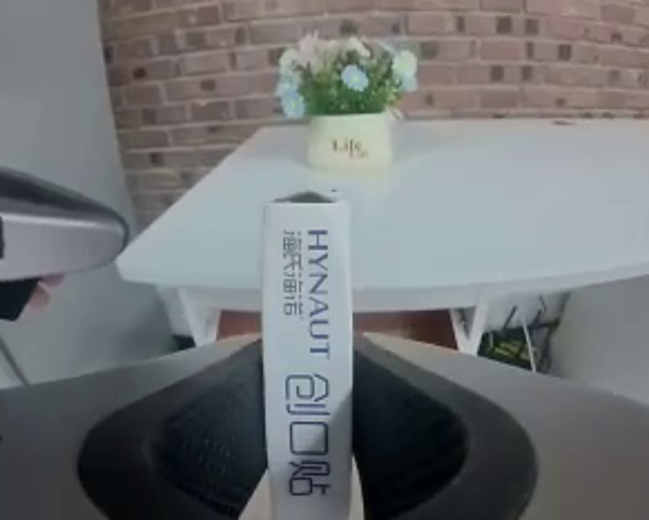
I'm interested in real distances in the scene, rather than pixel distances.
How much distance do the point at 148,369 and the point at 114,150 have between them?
86.6 cm

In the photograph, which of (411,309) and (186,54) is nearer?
(411,309)

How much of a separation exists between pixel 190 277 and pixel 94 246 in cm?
12.4

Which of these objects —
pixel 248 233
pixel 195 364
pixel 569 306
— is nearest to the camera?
pixel 195 364

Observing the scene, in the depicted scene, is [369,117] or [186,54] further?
[186,54]

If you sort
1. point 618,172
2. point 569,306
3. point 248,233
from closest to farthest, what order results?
point 248,233 → point 618,172 → point 569,306

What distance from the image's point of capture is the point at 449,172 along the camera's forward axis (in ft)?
1.439

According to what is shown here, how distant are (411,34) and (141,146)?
0.755 metres

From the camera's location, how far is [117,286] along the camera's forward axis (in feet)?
2.647

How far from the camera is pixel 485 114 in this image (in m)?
0.730

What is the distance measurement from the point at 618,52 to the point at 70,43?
4.466ft

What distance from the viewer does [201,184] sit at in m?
0.452

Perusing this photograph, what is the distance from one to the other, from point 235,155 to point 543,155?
0.530m

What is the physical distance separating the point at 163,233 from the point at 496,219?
34.1 cm

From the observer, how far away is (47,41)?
457 mm

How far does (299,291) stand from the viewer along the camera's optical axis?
0.288ft

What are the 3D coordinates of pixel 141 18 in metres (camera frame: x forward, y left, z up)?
(0.620, 0.461, 0.559)

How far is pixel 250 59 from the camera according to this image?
0.677 metres

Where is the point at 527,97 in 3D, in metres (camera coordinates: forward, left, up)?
(0.697, -0.518, 0.382)

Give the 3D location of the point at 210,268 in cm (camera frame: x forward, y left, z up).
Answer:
(28.3, 9.5, -1.0)

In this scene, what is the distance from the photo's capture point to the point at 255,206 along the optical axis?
0.382 metres

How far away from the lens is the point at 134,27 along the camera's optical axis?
63.3 cm

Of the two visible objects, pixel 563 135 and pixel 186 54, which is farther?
pixel 186 54
